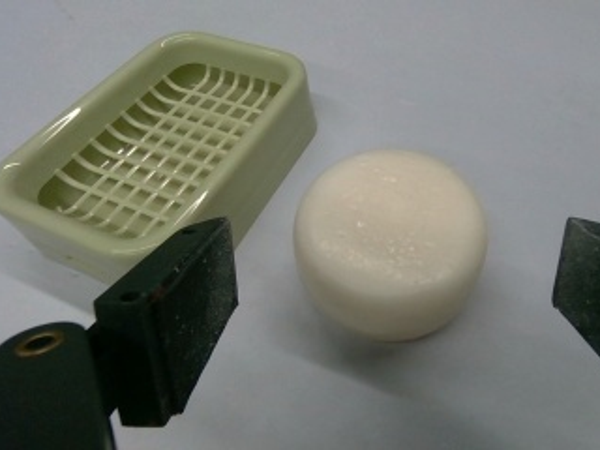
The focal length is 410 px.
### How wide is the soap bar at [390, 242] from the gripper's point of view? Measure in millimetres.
61 millimetres.

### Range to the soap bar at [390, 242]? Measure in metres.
0.127 metres.

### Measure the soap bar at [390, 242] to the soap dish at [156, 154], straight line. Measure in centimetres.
11.9 centimetres.

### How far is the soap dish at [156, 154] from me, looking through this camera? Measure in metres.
0.180 metres.

